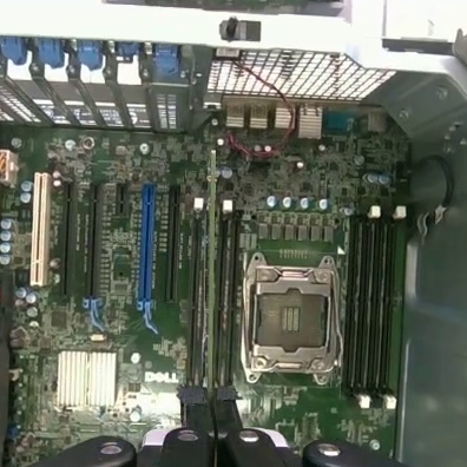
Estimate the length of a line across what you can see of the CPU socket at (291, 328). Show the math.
Physical span ≈ 8.3 cm
Edges: (290, 372), (294, 267)
Span in pixels = √((294 - 290)² + (372 - 267)²) = 105 px
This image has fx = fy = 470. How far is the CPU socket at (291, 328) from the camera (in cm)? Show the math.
Distance = focal length · physical span / span in pixels = 470 · 8.3 / 105 = 37.2 cm
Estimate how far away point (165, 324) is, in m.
0.368
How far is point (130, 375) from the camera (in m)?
0.368
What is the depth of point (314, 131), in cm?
33.9
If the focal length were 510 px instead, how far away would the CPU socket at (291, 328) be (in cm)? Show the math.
Distance = focal length · physical span / span in pixels = 510 · 8.3 / 105 = 40.3 cm
